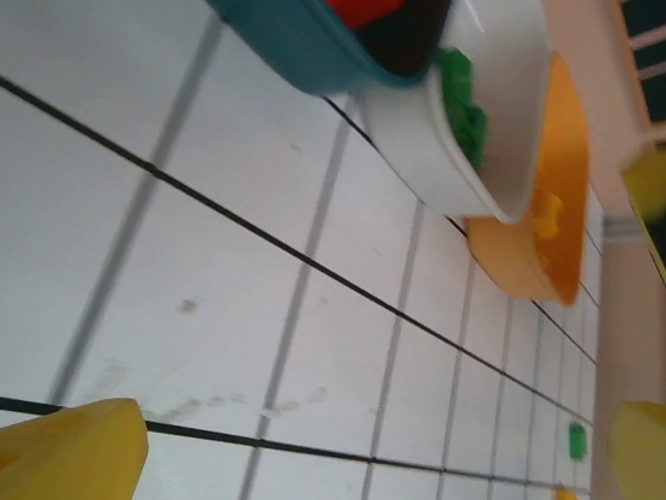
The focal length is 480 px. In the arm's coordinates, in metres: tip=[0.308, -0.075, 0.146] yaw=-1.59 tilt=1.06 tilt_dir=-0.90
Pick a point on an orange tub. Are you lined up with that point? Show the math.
Orange tub: at (531, 256)
Going straight down, the gripper lands at: (76, 370)
Gap right in the image ≈ 0.316 m
Gap up in the image ≈ 0.068 m
Image right, in the arm's axes = (cos(yaw), sin(yaw)) = (cos(-1.59), sin(-1.59)) = (-0.019, -1.000)
Image up, in the arm's axes = (-sin(yaw), cos(yaw)) = (1.000, -0.019)
Move = gap right · image right + gap up · image up = 0.316 · (-0.019, -1.000) + 0.068 · (1.000, -0.019) = (0.062, -0.317) m
Target = tip + move = (0.308, -0.075) + (0.062, -0.317) = (0.370, -0.392) m
Distance to move = √(0.062² + (-0.317)²) = 0.323 m
Lined up (within 0.02 m)? 0.323 ≥ 0.02, so no
